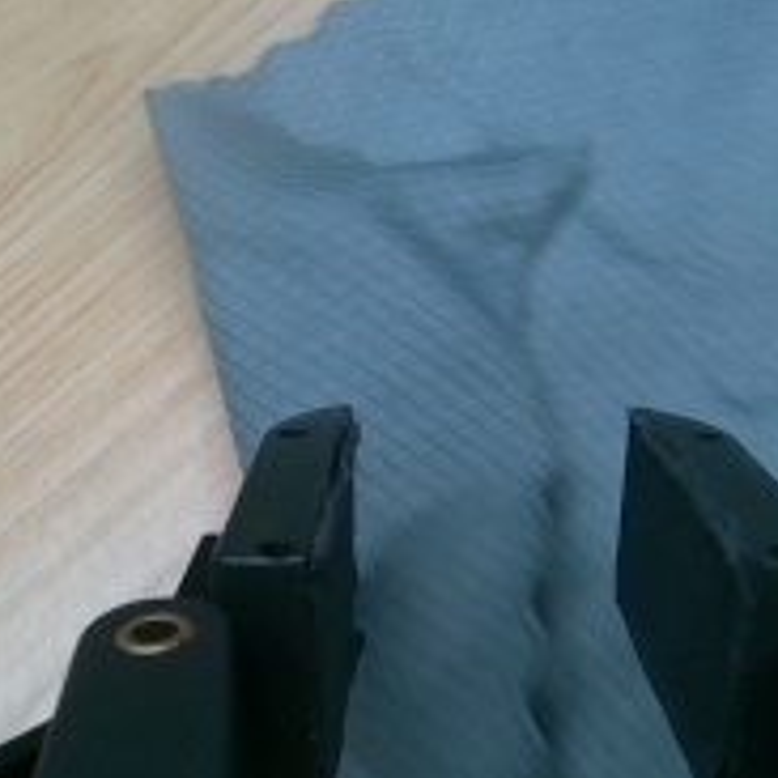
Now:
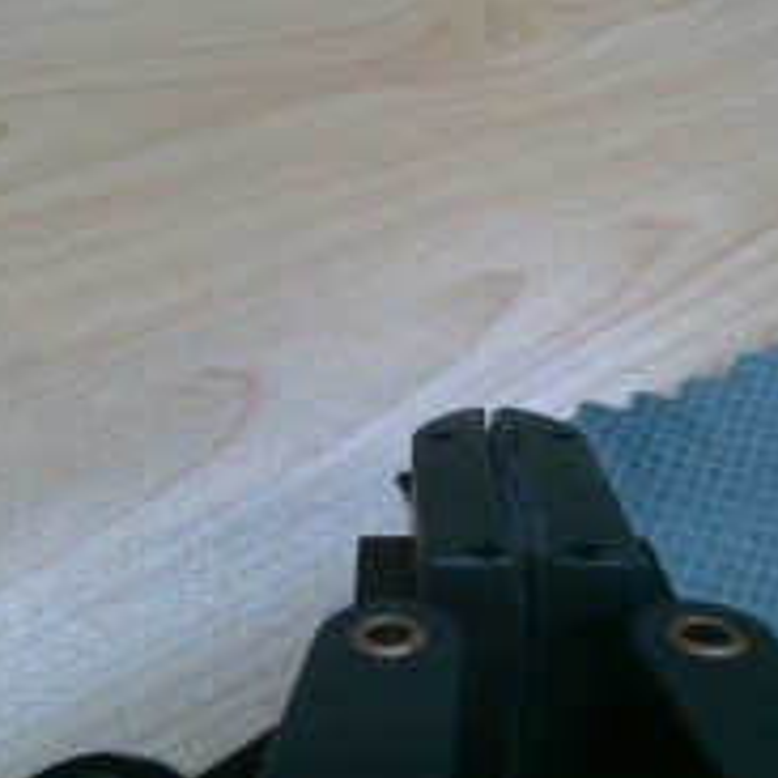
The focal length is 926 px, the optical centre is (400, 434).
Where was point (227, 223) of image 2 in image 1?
out of view
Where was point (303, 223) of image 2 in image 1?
out of view
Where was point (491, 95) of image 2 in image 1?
out of view
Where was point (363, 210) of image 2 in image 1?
out of view
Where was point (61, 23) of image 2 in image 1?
out of view
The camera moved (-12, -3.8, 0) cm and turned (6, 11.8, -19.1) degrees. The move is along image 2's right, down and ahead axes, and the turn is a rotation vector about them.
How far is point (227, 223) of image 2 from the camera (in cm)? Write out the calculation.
In image 1: out of view, so can't triangulate
Depth ≈ 15.7 cm
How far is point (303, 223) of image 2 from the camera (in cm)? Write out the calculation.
In image 1: out of view, so can't triangulate
Depth ≈ 16.0 cm
